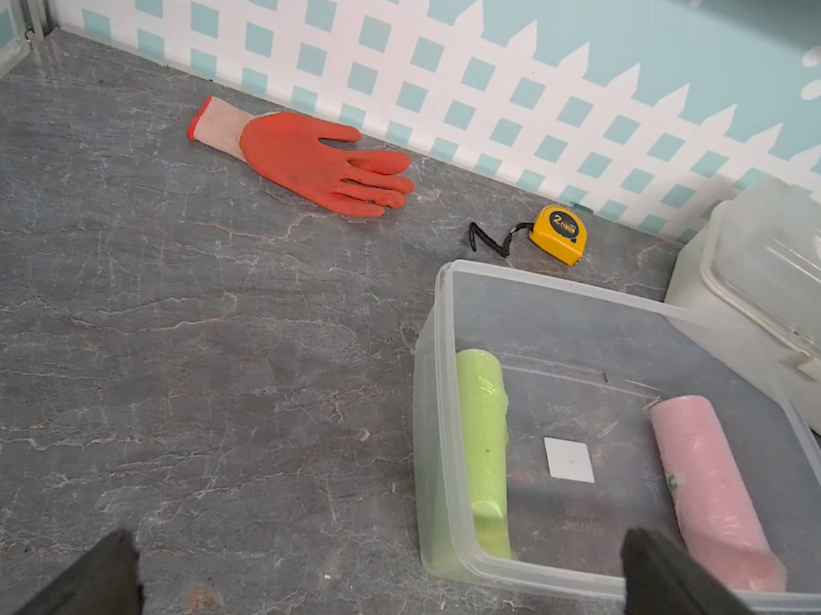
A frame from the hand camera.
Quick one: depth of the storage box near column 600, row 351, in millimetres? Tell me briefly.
It's about 446 mm away.
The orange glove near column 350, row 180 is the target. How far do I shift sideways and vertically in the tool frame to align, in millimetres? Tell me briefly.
You'd move 24 mm to the left and 50 mm down.
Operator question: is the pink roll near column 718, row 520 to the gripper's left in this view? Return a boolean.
False
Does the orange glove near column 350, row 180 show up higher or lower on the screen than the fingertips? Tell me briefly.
The orange glove near column 350, row 180 is higher in the picture.
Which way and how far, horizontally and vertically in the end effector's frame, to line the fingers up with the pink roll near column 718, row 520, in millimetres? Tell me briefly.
Go 256 mm to the right and 224 mm down.
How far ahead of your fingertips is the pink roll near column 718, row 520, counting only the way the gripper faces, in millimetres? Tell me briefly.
Approximately 191 mm.
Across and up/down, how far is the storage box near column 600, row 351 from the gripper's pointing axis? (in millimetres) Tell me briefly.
Shift 205 mm to the right and 164 mm down.
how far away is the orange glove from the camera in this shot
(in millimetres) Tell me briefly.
I'd estimate 504 mm.
